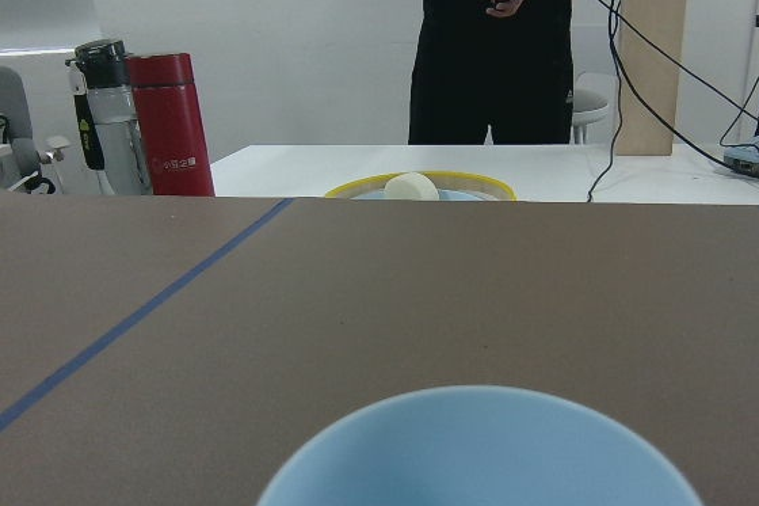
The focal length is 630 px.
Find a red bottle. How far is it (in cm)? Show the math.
Position in the image: (160, 79)
Opposite edges: (141, 130), (200, 120)
Size in pixels = sqrt((200 - 141)^2 + (130 - 120)^2) = 60 px
Real size: about 6.0 cm
Distance = focal length * real size / size in pixels = 630 * 6.0 / 60 = 63.0 cm
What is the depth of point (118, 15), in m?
2.445
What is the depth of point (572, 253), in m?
0.432
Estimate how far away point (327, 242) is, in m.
0.473
